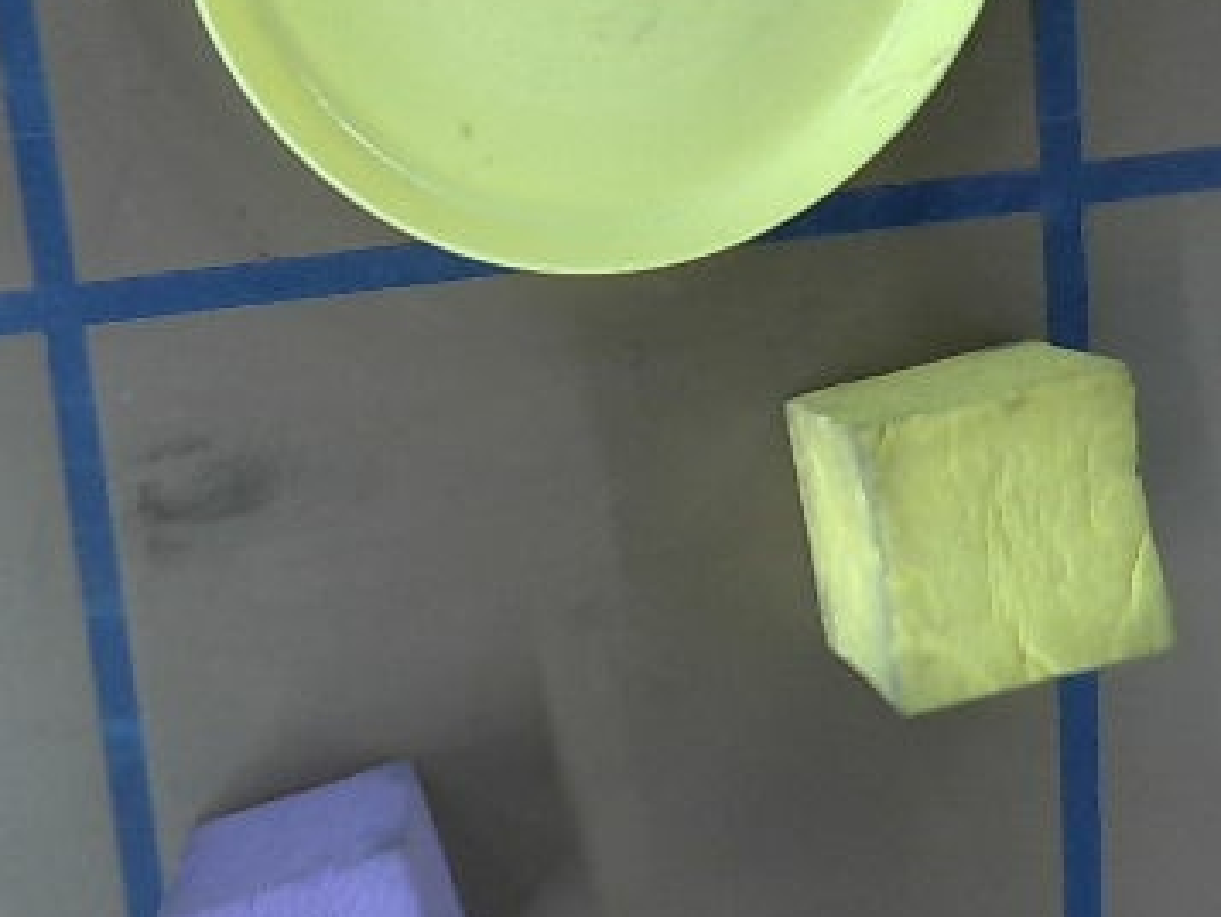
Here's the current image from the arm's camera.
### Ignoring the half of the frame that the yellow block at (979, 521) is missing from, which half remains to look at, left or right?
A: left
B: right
B

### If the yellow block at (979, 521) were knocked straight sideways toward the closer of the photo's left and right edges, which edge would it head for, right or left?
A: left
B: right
B

